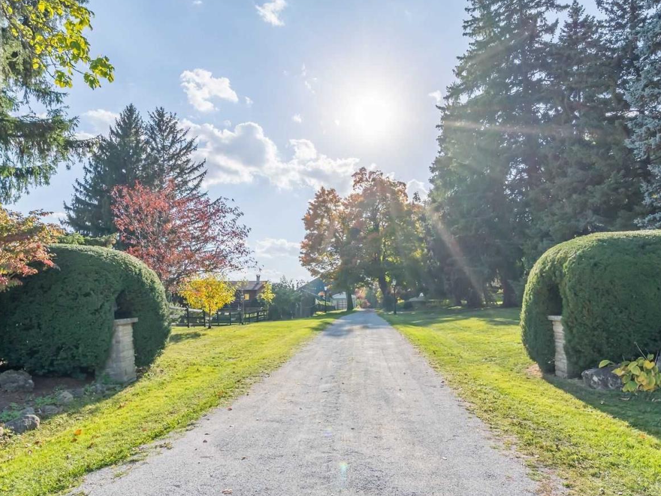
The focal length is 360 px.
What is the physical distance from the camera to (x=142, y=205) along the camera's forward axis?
48.2 ft

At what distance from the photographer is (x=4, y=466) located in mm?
3521

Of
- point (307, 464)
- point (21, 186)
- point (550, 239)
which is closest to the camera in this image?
point (307, 464)

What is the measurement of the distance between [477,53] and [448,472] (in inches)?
1043

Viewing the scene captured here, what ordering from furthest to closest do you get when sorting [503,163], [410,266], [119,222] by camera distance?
[410,266] > [503,163] > [119,222]

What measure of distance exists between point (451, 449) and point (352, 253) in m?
28.8

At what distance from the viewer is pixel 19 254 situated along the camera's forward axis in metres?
5.81

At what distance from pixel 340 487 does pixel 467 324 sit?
43.8 feet

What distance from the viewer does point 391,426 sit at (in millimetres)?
4261

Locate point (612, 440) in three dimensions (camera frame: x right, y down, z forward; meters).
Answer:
(2.92, 2.00, 3.47)

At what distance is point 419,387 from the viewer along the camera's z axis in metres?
6.01

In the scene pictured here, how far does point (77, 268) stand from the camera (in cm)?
665

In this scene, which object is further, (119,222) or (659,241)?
(119,222)

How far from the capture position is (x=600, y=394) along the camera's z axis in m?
4.92

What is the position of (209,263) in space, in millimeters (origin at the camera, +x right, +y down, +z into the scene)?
(-5032, 698, 15488)

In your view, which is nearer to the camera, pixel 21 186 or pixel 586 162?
pixel 21 186

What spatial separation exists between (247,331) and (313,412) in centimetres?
1046

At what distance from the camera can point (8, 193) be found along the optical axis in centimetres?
1097

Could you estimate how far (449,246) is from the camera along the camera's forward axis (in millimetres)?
26086

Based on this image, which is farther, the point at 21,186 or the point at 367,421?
the point at 21,186

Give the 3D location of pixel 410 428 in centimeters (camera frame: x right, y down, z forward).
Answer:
(98, 218, 419)

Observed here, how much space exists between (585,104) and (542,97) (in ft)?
13.6

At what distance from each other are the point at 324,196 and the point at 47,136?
26.2 metres
